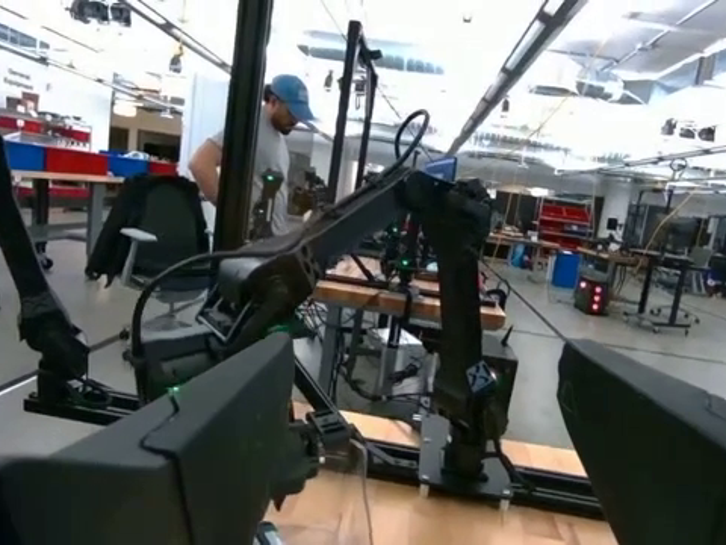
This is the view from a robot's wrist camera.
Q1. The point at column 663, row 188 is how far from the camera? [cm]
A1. That's 520.9 cm.

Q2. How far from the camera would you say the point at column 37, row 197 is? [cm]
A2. Roughly 413.6 cm.

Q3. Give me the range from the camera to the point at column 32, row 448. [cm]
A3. It's about 205.0 cm away.

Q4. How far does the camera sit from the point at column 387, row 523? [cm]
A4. About 58.4 cm from the camera.

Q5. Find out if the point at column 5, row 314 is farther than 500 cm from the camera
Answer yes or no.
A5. no

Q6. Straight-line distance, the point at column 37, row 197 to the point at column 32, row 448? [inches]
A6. 110.8 in or so.

